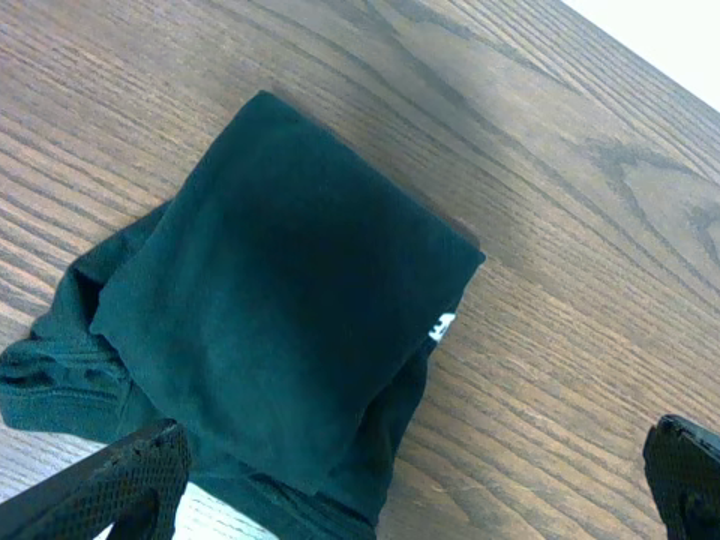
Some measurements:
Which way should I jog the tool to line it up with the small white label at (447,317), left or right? right
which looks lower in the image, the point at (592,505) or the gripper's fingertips the point at (592,505)
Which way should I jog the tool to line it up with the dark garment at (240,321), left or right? left
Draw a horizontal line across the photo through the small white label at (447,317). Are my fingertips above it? no
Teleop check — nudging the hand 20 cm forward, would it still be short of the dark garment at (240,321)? no
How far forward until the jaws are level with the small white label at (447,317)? 157 mm
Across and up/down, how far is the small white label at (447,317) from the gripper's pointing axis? right: 16 mm, then down: 68 mm
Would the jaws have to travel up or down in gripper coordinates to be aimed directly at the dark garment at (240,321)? down
